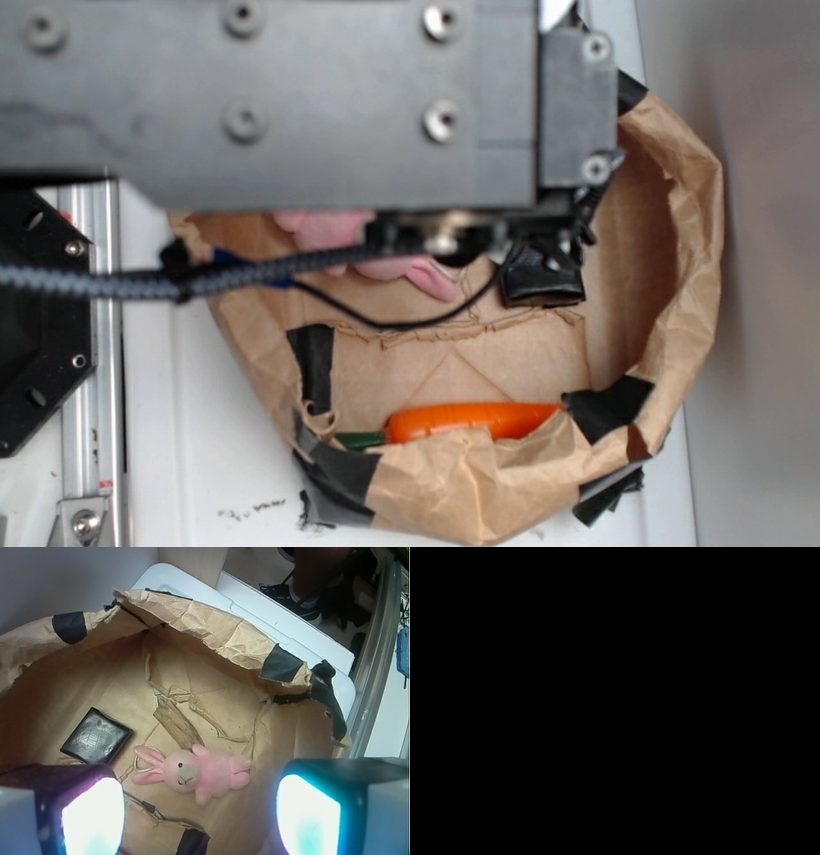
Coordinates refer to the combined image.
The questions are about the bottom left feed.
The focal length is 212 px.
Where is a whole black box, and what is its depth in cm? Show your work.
Location: (98, 734)
Endpoints: (77, 726), (116, 755)
Apparent size = sqrt((116 - 77)^2 + (755 - 726)^2) = 49 px
Physical size ≈ 4.4 cm
Distance from the camera = focal length * physical size / apparent size = 212 * 4.4 / 49 = 19.0 cm
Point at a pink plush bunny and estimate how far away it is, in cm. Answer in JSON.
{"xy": [195, 771], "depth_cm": 18.4}
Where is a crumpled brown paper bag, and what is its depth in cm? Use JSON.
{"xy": [211, 633], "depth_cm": 12.9}
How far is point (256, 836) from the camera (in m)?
0.195
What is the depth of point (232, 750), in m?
0.220
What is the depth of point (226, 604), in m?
0.244
